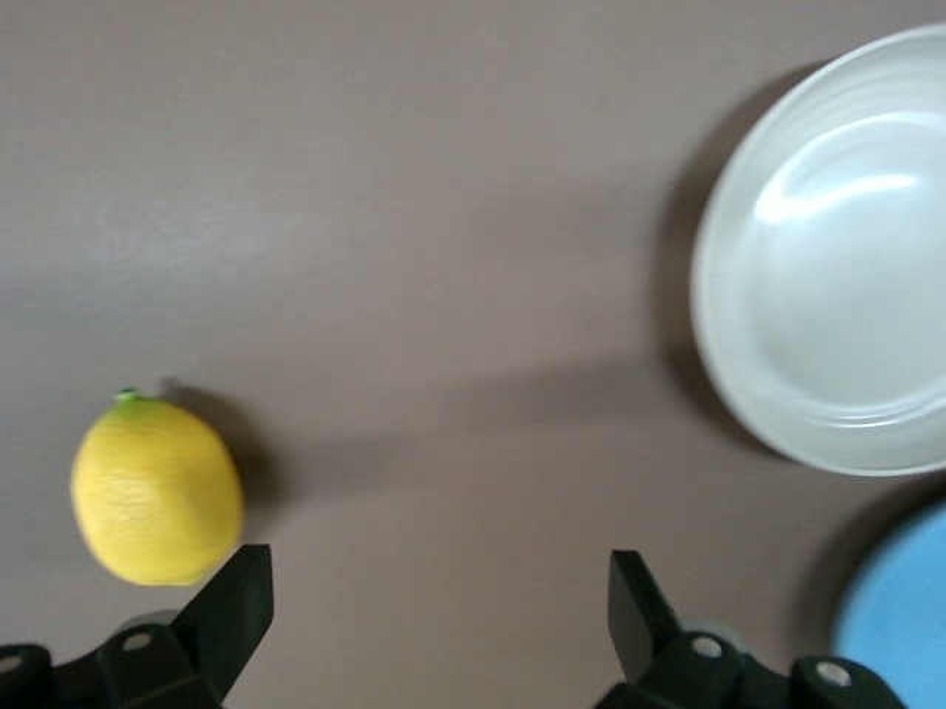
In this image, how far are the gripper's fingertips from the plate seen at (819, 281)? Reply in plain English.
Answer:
Approximately 22.7 cm.
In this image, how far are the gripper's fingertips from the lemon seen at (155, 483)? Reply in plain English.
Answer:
Approximately 14.5 cm.
